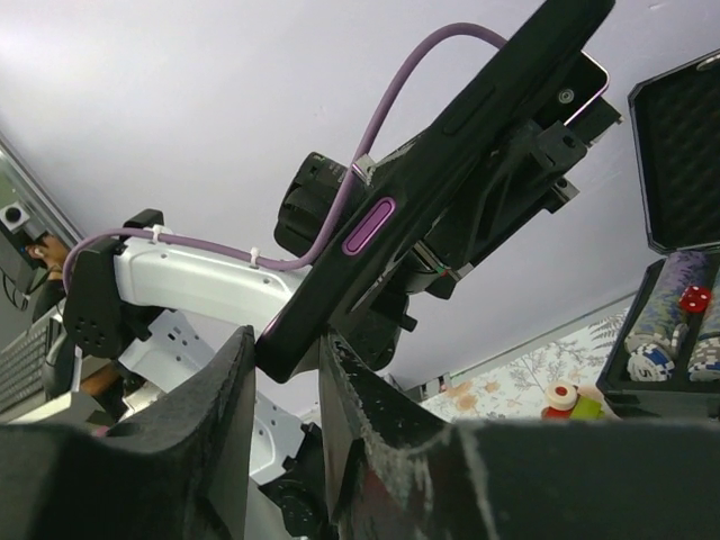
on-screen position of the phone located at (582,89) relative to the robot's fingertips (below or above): above
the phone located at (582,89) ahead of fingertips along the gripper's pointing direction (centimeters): 17.0
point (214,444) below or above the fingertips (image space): below
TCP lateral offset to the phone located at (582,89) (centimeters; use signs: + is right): 16.3
